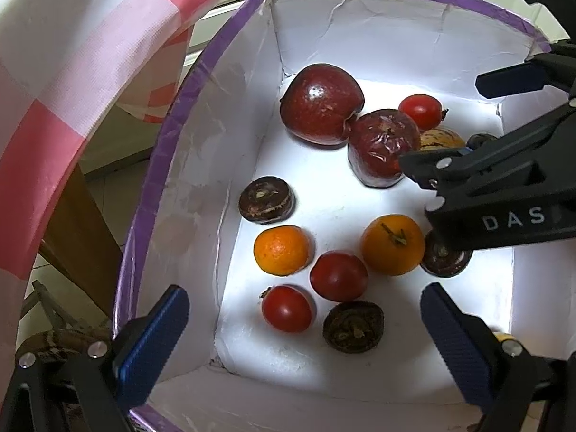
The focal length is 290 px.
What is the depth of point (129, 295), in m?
0.118
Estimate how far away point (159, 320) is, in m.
0.079
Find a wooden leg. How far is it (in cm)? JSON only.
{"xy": [78, 242], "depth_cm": 12.6}
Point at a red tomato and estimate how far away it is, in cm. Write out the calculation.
Position in the image: (287, 309)
Opposite edges: (261, 309), (311, 309)
Apparent size = 311 - 261 = 50 px
Physical size ≈ 3.5 cm
Distance = focal length × physical size / apparent size = 290 × 3.5 / 50 = 20.3 cm
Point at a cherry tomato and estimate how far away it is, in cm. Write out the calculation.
Position in the image: (336, 275)
Opposite edges: (312, 267), (367, 285)
Apparent size = √((367 - 312)² + (285 - 267)²) = 58 px
Physical size ≈ 4.0 cm
Distance = focal length × physical size / apparent size = 290 × 4.0 / 58 = 20.0 cm
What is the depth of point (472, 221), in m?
0.083
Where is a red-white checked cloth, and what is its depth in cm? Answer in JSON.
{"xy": [134, 4], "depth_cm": 7.1}
